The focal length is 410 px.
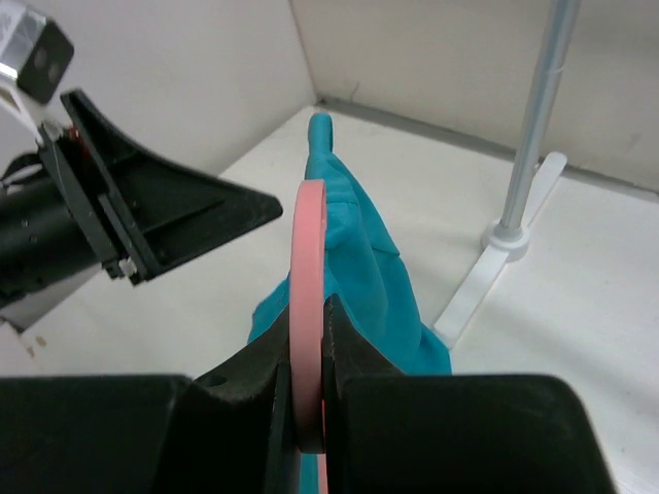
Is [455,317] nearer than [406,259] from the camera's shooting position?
Yes

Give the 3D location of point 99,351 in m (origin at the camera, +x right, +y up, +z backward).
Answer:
(-0.331, -0.145, -0.574)

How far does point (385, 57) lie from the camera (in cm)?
72.9

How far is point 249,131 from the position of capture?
84.3cm

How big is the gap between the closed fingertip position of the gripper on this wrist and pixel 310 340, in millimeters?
59

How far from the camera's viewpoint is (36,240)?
0.213 metres

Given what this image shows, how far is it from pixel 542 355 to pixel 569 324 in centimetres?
5.4

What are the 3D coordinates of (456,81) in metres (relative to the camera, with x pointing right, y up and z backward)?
(0.207, 0.279, -0.670)

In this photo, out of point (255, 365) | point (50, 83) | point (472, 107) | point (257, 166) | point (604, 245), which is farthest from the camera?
point (257, 166)

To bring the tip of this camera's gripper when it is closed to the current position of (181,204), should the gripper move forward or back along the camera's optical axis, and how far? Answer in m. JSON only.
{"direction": "forward", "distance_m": 0.074}

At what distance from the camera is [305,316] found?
0.093m

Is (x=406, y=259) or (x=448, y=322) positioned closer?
(x=448, y=322)

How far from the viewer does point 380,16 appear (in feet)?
2.235

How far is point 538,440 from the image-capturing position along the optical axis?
0.030 m

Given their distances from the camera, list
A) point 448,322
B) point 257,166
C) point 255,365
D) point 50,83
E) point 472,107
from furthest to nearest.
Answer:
1. point 257,166
2. point 472,107
3. point 448,322
4. point 50,83
5. point 255,365

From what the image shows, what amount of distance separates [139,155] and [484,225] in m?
0.491

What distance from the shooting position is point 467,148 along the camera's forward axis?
0.698m

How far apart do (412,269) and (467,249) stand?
0.082m

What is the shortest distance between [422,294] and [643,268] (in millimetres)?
268

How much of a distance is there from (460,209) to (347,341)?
1.818 feet

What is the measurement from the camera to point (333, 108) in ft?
2.853

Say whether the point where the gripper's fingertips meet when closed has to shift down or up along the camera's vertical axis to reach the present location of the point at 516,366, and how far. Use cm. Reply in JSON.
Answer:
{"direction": "down", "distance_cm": 11.0}

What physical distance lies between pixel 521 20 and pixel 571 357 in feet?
1.454

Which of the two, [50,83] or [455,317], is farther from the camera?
[455,317]

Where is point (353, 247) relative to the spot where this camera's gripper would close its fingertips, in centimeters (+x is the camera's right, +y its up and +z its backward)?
(1.8, 2.1, -8.4)

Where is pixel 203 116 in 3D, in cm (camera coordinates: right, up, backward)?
(-23.9, 24.9, -75.7)

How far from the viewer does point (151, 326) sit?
58.4 cm
